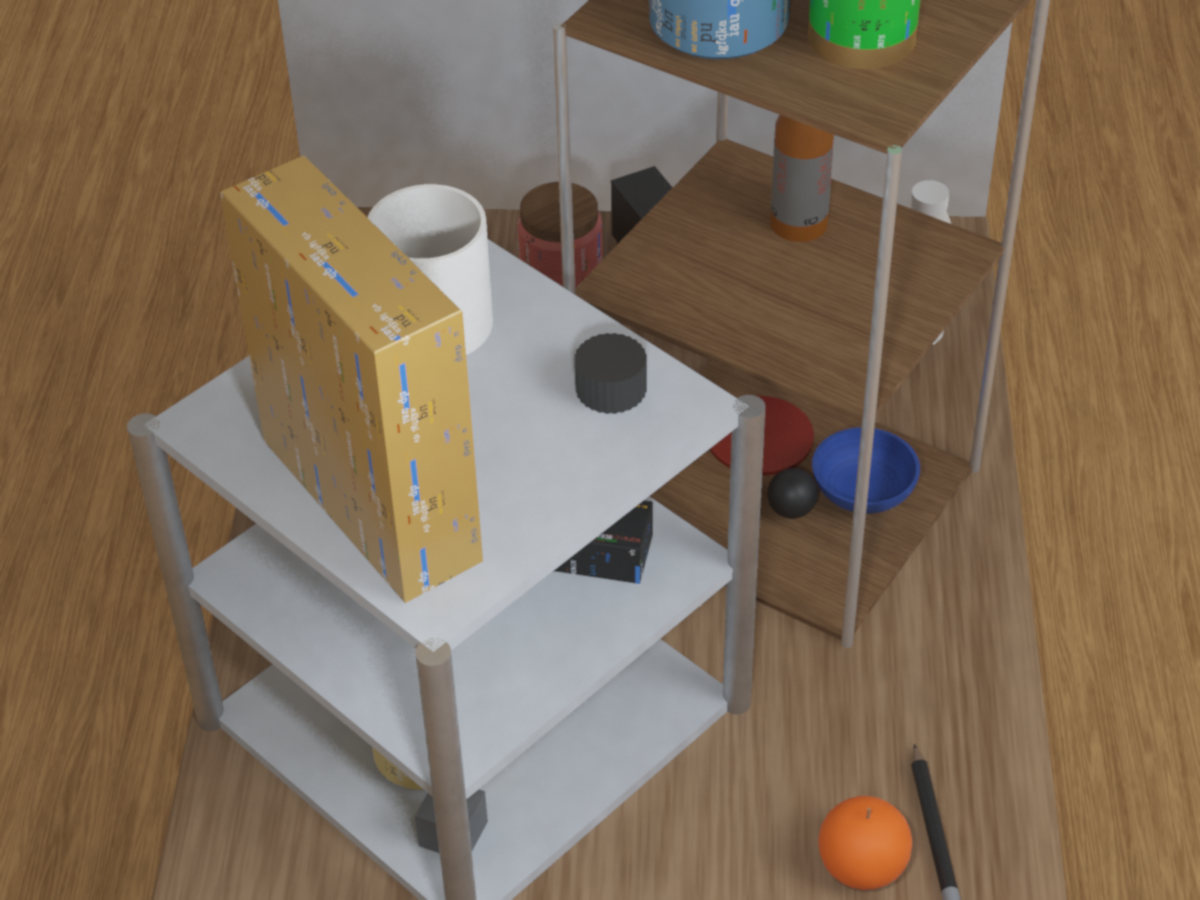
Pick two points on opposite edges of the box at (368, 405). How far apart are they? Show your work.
Real size ≈ 25.1 cm
Opposite edges: (328, 179), (403, 601)
Size in the image = √((403 - 328)² + (601 - 179)²) = 429 px
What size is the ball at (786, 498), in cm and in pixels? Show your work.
Real size ≈ 3.9 cm
Opposite edges: (774, 511), (809, 476)
Size in the image = √((809 - 774)² + (511 - 476)²) = 49 px
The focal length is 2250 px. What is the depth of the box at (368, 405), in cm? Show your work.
Depth = focal length · real size / size in the image = 2250 · 25.1 / 429 = 131.6 cm
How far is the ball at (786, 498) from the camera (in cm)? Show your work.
Depth = focal length · real size / size in the image = 2250 · 3.9 / 49 = 179.1 cm
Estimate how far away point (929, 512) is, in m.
1.78
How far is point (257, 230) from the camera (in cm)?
125.4
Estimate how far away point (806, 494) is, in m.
1.75
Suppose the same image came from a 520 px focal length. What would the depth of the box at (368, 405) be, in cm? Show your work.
Depth = focal length · real size / size in the image = 520 · 25.1 / 429 = 30.4 cm
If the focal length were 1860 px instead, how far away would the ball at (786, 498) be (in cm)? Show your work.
Depth = focal length · real size / size in the image = 1860 · 3.9 / 49 = 148.0 cm
